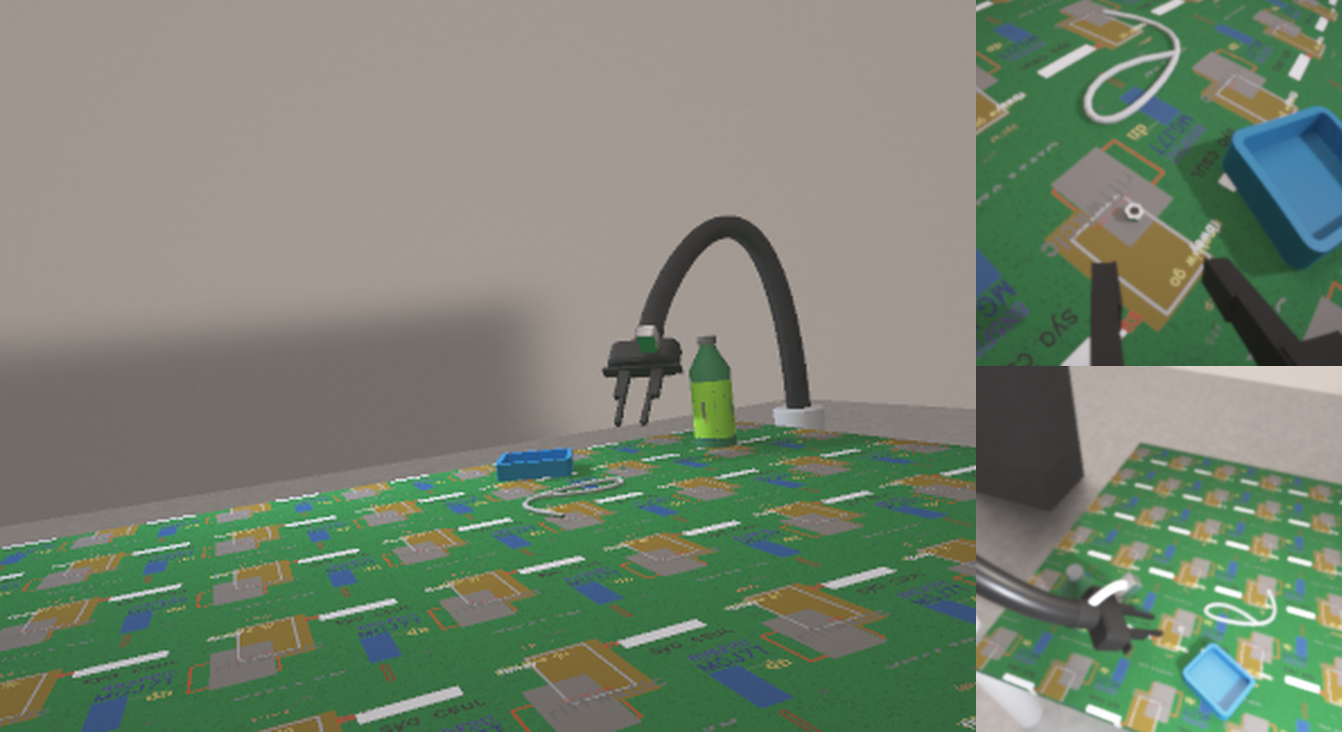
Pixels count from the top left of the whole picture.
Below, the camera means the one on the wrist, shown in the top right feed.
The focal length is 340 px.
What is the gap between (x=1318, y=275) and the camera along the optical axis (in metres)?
0.196

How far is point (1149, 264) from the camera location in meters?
0.185

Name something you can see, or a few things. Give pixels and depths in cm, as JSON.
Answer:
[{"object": "tray", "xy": [1308, 183], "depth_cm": 23.7}, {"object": "nut", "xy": [1137, 209], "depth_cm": 20.2}]

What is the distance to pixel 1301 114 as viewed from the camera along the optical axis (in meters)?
0.247

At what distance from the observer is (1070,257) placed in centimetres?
17.9

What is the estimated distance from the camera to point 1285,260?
198 mm

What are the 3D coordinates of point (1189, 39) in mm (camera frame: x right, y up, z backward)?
(37, 152, -339)

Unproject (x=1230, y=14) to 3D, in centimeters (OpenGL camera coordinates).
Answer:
(10.0, 21.5, -39.9)

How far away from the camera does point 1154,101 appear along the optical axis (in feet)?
0.878

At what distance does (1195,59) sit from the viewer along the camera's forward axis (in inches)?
12.43

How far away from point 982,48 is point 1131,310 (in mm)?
279

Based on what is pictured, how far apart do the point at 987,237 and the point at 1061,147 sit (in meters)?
0.081

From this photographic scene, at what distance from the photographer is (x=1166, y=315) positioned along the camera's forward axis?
169 millimetres
